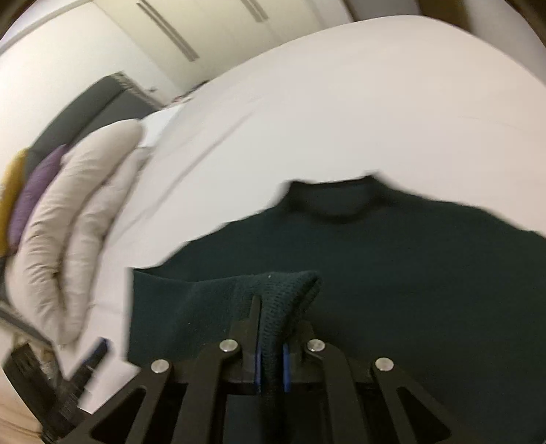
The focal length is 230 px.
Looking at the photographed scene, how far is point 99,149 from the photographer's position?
0.587 meters

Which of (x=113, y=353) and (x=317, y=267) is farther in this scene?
(x=113, y=353)

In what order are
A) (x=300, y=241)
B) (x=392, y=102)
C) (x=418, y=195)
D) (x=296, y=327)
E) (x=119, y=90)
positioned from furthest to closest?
(x=119, y=90) → (x=392, y=102) → (x=300, y=241) → (x=418, y=195) → (x=296, y=327)

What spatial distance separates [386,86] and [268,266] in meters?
0.354

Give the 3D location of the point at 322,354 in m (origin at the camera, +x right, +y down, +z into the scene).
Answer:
(0.018, 0.047, 0.069)

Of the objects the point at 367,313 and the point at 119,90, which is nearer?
the point at 367,313

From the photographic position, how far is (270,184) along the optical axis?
295 millimetres

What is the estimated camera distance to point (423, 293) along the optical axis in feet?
0.416

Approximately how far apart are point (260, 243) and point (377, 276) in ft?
0.410

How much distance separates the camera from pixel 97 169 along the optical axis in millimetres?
577

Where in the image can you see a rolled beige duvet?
[72,224]

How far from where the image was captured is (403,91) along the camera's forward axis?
0.275 meters

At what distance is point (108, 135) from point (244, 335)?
0.896 metres

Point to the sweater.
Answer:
[288, 294]

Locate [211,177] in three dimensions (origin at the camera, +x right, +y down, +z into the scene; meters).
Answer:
(-0.111, -0.082, 0.394)

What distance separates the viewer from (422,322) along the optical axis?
11.6 cm

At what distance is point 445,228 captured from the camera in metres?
0.141

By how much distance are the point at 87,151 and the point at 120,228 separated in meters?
0.328

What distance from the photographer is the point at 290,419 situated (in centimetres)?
11.5
